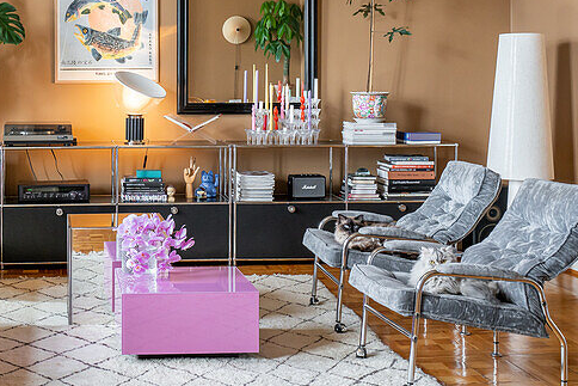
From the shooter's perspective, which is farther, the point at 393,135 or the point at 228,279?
the point at 393,135

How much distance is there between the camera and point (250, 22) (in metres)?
6.33

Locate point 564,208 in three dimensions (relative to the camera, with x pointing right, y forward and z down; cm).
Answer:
(117, 399, 6)

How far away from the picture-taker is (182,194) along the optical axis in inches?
252

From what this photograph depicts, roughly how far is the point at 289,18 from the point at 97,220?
7.27 ft

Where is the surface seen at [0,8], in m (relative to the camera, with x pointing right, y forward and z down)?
(-1.89, 5.60, -1.20)

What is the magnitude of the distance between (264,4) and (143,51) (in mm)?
935

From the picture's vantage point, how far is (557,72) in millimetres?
6225

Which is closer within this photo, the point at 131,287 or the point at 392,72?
the point at 131,287

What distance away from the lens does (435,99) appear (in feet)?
22.0

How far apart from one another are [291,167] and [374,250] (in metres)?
2.16

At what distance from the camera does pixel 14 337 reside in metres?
4.21

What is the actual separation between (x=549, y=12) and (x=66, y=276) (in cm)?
374

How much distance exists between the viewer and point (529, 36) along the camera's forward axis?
18.6ft

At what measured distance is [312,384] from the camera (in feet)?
12.2

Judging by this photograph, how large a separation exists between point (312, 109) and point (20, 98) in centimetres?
206

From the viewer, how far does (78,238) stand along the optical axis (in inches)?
175

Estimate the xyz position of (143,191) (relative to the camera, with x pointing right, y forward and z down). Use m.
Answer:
(-0.99, 6.00, -0.01)

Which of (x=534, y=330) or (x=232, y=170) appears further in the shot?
(x=232, y=170)

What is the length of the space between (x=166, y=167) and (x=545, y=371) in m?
3.19

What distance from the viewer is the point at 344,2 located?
6478 mm
